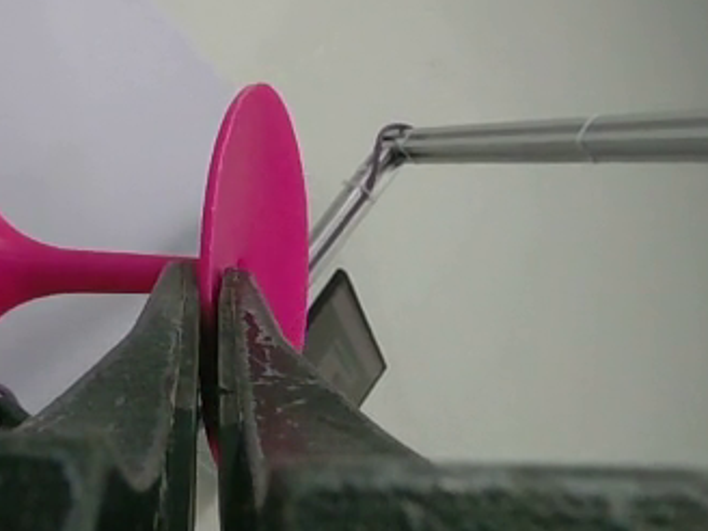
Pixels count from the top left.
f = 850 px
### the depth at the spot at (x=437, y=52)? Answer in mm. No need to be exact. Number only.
1216

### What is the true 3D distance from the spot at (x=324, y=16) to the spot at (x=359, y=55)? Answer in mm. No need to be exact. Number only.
76

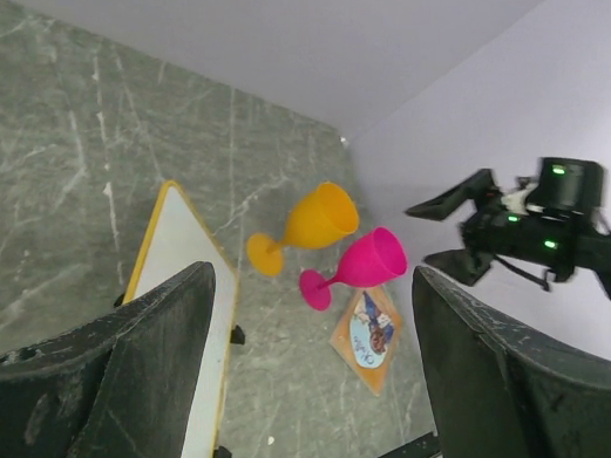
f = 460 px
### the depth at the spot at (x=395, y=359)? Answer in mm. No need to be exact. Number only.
868

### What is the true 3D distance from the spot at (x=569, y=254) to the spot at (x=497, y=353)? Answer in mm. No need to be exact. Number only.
478

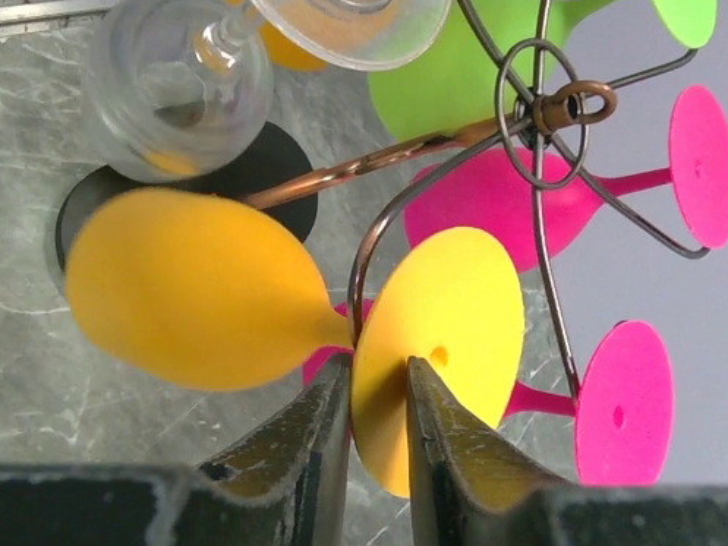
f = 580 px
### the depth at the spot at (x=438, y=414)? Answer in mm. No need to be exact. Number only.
107

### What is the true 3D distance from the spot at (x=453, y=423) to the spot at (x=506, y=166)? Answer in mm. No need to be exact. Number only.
252

